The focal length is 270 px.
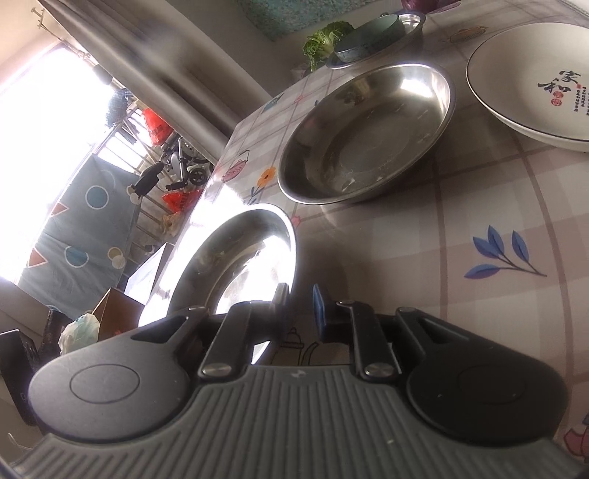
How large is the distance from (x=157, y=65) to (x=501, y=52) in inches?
69.78

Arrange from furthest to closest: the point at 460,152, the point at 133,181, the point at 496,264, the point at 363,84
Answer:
the point at 133,181 → the point at 363,84 → the point at 460,152 → the point at 496,264

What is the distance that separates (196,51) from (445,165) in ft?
6.129

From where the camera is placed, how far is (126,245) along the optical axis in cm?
205.4

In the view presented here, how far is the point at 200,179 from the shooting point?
2.343 m

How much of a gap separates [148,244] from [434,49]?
2521 millimetres

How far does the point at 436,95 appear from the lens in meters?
0.209

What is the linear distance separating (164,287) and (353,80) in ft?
1.397

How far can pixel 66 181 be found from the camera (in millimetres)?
1774

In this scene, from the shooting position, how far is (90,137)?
1975mm

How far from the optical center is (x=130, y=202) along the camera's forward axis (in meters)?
2.145

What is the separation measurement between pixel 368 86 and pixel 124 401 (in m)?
0.330

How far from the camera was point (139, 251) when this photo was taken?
217.5 cm

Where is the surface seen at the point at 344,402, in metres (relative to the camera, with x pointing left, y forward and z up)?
(-0.009, 0.046, -0.035)

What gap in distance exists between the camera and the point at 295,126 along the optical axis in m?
0.418

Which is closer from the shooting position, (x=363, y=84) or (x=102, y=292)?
(x=363, y=84)

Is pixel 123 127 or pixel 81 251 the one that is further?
pixel 123 127

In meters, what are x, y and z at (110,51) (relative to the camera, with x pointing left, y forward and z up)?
(1.131, 1.117, 1.046)

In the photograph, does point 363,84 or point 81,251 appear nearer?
point 363,84

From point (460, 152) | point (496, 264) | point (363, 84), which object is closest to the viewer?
point (496, 264)

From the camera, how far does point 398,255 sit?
17.5 cm

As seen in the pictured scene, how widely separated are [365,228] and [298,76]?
6.362 feet

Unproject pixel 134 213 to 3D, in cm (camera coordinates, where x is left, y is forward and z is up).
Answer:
(146.0, 215.6, 10.1)
